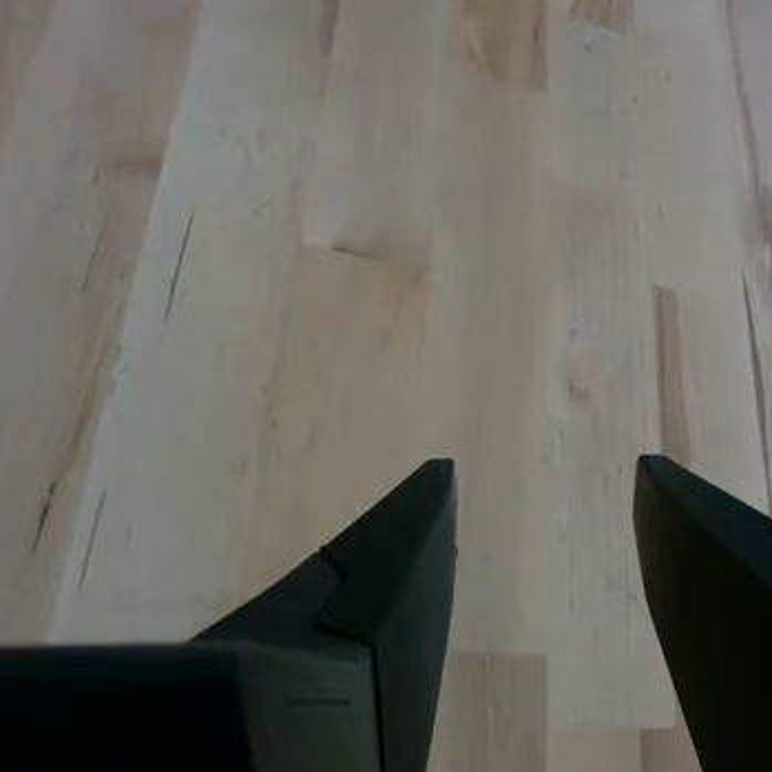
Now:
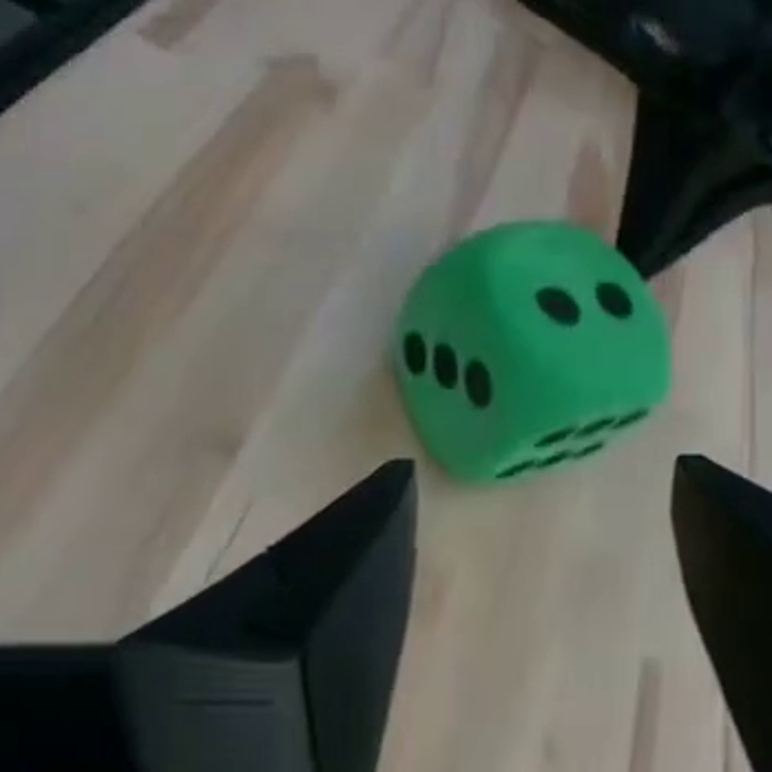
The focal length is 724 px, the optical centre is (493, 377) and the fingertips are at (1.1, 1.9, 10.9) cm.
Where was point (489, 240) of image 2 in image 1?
out of view
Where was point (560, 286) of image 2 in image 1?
out of view
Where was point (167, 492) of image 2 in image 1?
[94, 225]
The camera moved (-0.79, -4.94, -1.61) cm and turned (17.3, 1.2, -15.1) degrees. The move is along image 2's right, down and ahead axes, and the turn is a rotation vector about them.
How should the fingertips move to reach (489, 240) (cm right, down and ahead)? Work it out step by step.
Same point in image 1: out of view, so can't triangulate
Depth ≈ 25.6 cm
Right of the camera = (x - centre x) · depth / focal length = (489 - 493) · 25.6 / 724 = -0.1 cm
Down from the camera = (y - centre y) · depth / focal length = (240 - 377) · 25.6 / 724 = -4.8 cm
Offset = (right, down, depth) - fingertips = (-0.1, -4.8, 25.6) - (1.1, 1.9, 10.9) = (-1.2, -6.7, 14.7) cm
Is that point where the fingertips would close? no
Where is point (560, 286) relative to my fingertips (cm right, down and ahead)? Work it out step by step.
Same point in image 1: out of view, so can't triangulate
Depth ≈ 25.2 cm
Right of the camera = (x - centre x) · depth / focal length = (560 - 493) · 25.2 / 724 = 2.3 cm
Down from the camera = (y - centre y) · depth / focal length = (286 - 377) · 25.2 / 724 = -3.2 cm
Offset = (right, down, depth) - fingertips = (2.3, -3.2, 25.2) - (1.1, 1.9, 10.9) = (1.2, -5.1, 14.3) cm
Is that point where the fingertips would close? no
